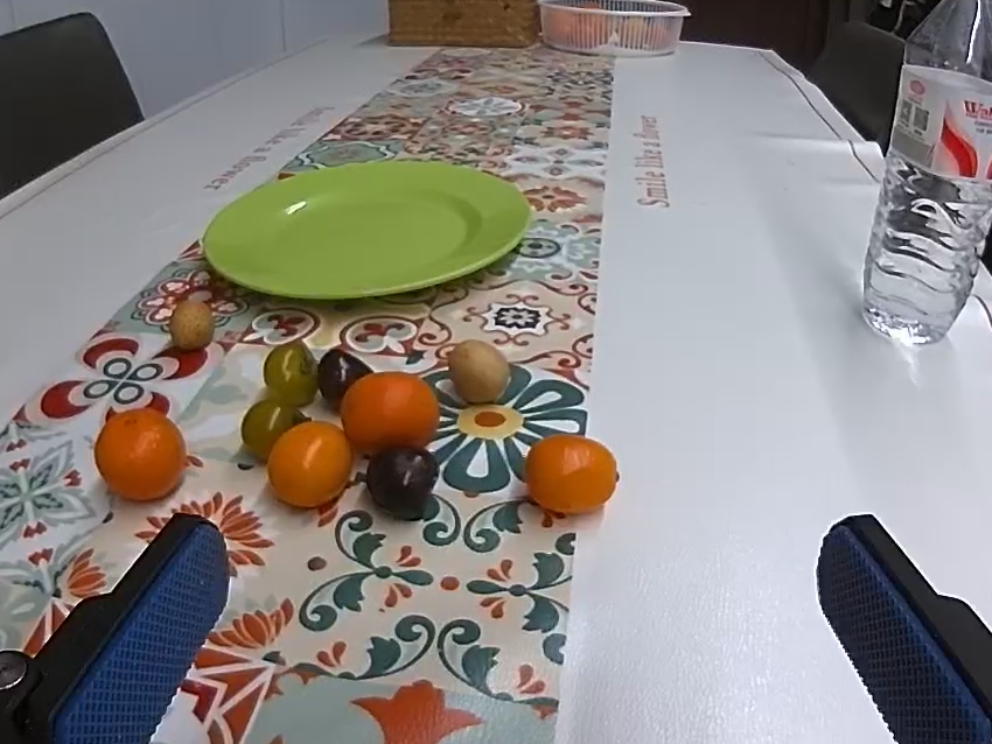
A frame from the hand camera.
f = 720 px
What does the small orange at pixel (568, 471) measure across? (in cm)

about 3.5 cm

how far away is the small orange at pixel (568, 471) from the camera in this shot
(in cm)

about 25.8 cm

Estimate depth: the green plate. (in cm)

about 49.4 cm

